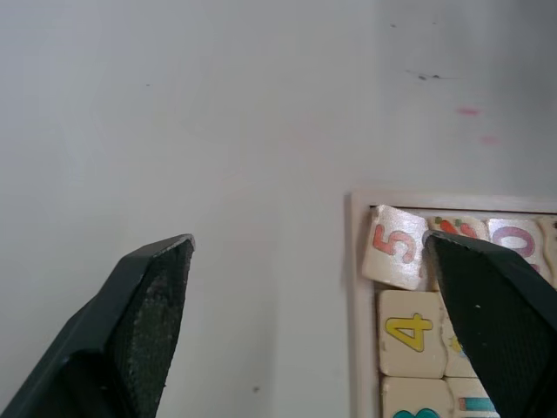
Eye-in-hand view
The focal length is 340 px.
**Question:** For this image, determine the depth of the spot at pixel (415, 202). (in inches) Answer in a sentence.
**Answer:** From where the picture was taken, the spot at pixel (415, 202) is about 7in away.

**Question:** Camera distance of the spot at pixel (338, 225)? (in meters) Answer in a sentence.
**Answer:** From where the picture was taken, the spot at pixel (338, 225) is about 0.17m away.

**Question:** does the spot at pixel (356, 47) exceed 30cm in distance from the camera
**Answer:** no

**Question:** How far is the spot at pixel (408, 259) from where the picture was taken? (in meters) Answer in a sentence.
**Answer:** Along the camera's viewing axis, the spot at pixel (408, 259) is 0.16m out.

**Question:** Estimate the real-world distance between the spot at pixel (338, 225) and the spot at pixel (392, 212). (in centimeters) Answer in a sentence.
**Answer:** Taking depth into account, the spot at pixel (338, 225) and the spot at pixel (392, 212) are 3cm apart.

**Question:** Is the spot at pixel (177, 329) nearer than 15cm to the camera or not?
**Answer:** yes

